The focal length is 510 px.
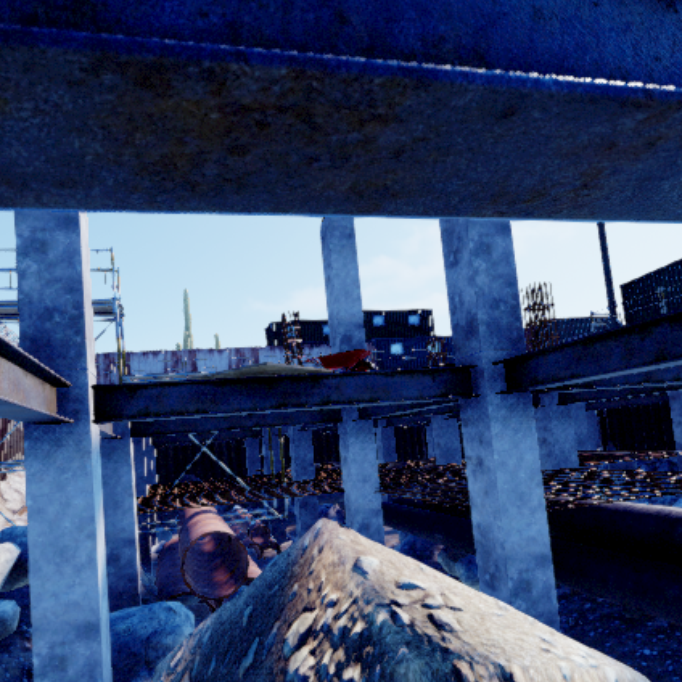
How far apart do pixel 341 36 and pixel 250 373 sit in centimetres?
467

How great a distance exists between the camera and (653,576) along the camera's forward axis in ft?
21.5

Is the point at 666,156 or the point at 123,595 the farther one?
the point at 123,595

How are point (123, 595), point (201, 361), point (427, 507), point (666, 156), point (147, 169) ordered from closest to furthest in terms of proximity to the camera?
point (147, 169) < point (666, 156) < point (123, 595) < point (427, 507) < point (201, 361)

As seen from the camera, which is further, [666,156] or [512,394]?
[512,394]

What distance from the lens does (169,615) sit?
668 centimetres

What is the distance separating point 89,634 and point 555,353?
5.39 m

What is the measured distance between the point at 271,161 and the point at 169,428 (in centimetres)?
998

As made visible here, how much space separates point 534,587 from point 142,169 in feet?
21.5

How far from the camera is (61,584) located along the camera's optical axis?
172 inches

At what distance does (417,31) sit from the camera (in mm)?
823

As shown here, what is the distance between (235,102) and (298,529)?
1585 centimetres

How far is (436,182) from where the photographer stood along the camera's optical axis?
848mm

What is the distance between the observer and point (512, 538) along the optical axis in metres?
5.94

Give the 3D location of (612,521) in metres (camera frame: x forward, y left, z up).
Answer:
(7.49, -3.80, -2.61)

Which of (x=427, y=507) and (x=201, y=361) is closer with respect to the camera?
(x=427, y=507)

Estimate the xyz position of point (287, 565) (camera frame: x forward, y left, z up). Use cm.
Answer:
(280, 31, -129)

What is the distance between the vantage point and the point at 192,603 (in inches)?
451

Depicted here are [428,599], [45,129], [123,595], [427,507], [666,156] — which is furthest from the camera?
[427,507]

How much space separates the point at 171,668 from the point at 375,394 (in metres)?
3.69

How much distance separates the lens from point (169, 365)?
31.1 meters

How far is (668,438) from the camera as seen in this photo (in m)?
23.7

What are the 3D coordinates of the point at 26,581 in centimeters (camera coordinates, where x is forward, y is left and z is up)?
(957, 655, -500)
